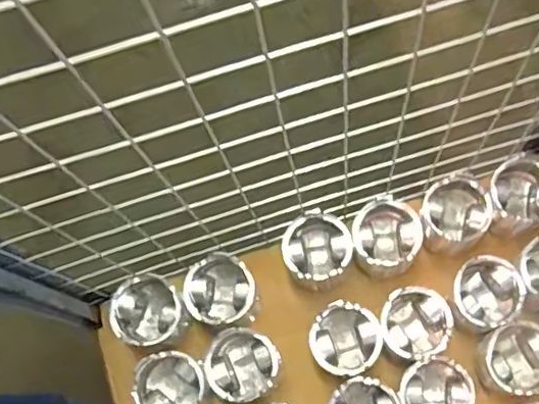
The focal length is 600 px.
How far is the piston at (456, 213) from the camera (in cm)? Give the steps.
Opposite edges: (454, 173), (454, 254)
Real size ~ 11.1 cm
Size in pixels = 254 - 173 = 81 px
Depth = focal length * real size / size in pixels = 600 * 11.1 / 81 = 82.2 cm
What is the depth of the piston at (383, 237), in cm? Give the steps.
Opposite edges: (387, 197), (387, 277)
Real size ~ 11.0 cm
Size in pixels = 277 - 197 = 80 px
Depth = focal length * real size / size in pixels = 600 * 11.0 / 80 = 82.5 cm
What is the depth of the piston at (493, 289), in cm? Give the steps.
Opposite edges: (485, 255), (485, 333)
Real size ~ 10.5 cm
Size in pixels = 333 - 255 = 78 px
Depth = focal length * real size / size in pixels = 600 * 10.5 / 78 = 80.8 cm
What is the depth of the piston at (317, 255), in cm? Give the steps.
Opposite edges: (314, 210), (314, 290)
Real size ~ 10.9 cm
Size in pixels = 290 - 210 = 80 px
Depth = focal length * real size / size in pixels = 600 * 10.9 / 80 = 81.8 cm
